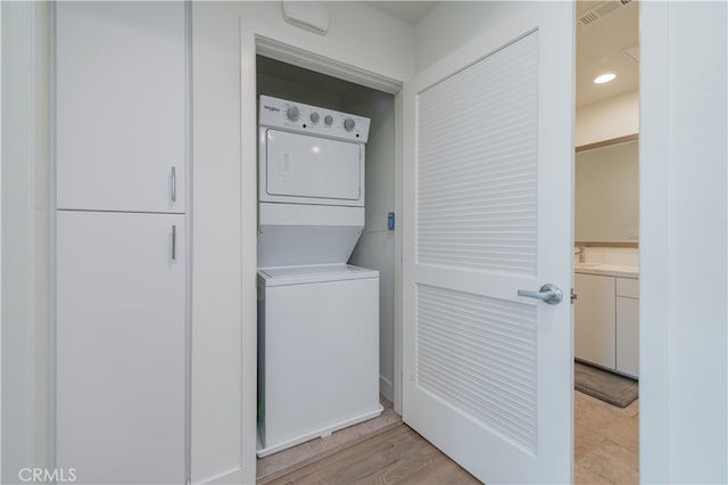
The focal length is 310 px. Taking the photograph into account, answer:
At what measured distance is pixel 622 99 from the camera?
2652 millimetres

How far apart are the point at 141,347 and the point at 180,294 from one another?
0.23 m

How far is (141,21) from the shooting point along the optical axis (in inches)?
46.3

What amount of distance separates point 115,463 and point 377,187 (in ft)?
6.36

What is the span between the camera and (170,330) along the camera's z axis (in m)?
1.23

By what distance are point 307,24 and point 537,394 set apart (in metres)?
1.92

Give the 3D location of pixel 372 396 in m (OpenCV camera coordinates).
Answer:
(0.05, 0.96, 1.91)

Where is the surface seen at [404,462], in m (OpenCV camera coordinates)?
(0.20, 1.10, 1.53)

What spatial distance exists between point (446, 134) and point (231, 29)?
42.9 inches

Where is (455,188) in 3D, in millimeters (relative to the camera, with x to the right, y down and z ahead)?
(450, -266, 1508)

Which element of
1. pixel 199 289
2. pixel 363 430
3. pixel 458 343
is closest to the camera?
pixel 199 289

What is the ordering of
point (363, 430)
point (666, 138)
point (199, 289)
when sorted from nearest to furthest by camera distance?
1. point (666, 138)
2. point (199, 289)
3. point (363, 430)

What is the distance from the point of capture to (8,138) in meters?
0.82

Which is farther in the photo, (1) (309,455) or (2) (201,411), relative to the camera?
(1) (309,455)

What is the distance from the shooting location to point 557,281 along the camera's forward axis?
109cm

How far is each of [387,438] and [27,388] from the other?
1.54 metres

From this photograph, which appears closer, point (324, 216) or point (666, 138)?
point (666, 138)

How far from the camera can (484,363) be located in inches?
54.6

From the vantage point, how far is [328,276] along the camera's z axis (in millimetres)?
1756

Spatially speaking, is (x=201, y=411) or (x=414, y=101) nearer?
(x=201, y=411)

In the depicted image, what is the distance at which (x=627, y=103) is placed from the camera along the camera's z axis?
2.63 m

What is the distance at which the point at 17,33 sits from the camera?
0.86 meters

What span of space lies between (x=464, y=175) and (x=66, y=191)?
1.58 meters
